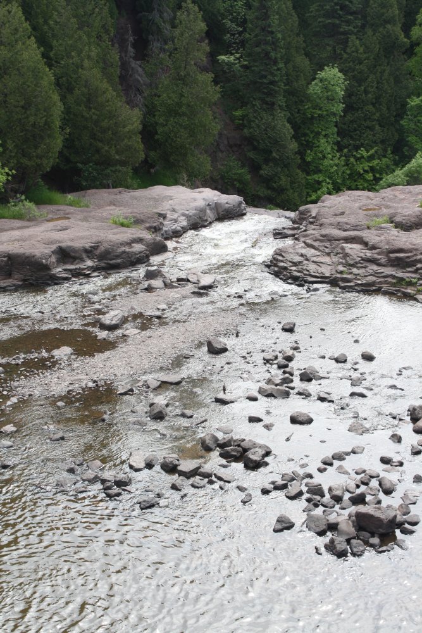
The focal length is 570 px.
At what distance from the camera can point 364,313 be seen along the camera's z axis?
11344mm

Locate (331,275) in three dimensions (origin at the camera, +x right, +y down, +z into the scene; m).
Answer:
(2.82, -0.95, 13.40)

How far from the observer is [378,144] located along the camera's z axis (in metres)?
35.7

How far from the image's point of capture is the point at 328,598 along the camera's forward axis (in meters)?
4.57

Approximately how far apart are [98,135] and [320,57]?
19726mm

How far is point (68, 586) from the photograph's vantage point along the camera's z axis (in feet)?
15.5

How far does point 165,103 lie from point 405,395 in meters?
23.1

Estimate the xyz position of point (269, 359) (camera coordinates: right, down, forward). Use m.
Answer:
(0.92, 0.69, 9.12)

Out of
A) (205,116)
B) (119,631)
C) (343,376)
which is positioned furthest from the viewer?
(205,116)

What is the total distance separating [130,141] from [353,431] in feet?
66.4

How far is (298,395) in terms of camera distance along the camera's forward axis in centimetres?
797

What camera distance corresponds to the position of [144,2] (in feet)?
108

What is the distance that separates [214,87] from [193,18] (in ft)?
10.9

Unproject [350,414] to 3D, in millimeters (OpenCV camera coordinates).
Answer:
(1792, 1266, 7391)

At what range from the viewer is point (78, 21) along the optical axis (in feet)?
87.3

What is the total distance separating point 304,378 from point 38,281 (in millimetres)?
7739

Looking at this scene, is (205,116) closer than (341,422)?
No

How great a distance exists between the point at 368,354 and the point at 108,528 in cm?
527

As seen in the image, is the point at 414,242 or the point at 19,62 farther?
the point at 19,62

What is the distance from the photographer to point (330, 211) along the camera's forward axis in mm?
17547

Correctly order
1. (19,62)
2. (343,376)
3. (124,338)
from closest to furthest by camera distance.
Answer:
(343,376) < (124,338) < (19,62)

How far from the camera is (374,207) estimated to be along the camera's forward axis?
17469mm

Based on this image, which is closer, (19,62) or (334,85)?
(19,62)
